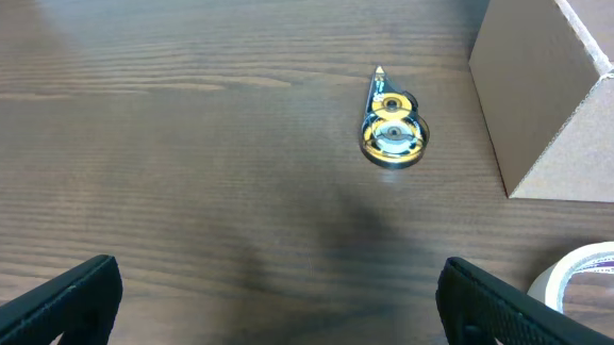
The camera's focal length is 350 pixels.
To slide the black correction-tape dispenser toward the tape roll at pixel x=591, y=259, which way should I push it, left or right, from the camera's view?
(a) left (b) right
Answer:
b
Which of the black correction-tape dispenser or the tape roll would a wiper moving upward from the image's bottom border reach sooner?
(a) the black correction-tape dispenser (b) the tape roll
Answer:
b
To push the tape roll off the farther of the photo's left and right edges, which side of it do I poke, left or right?
(a) right (b) left
Answer:
a
